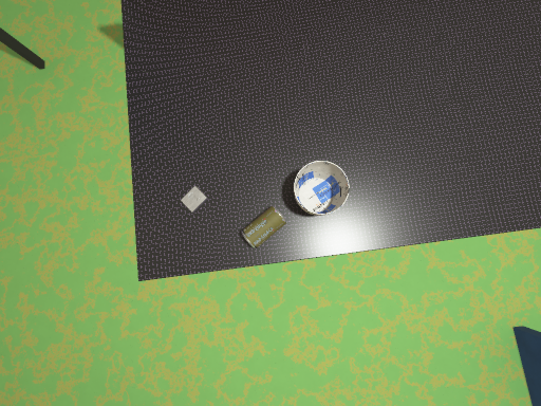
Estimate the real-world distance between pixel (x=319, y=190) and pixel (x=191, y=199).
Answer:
39.1 cm.
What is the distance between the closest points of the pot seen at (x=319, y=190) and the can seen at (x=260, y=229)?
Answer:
5.4 cm.
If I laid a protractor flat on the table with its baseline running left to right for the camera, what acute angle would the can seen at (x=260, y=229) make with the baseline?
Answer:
40 degrees.
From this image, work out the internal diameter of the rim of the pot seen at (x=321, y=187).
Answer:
13.8 cm.
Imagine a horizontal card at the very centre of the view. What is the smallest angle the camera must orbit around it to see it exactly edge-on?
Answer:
82 degrees.
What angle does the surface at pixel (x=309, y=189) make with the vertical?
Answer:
90 degrees.
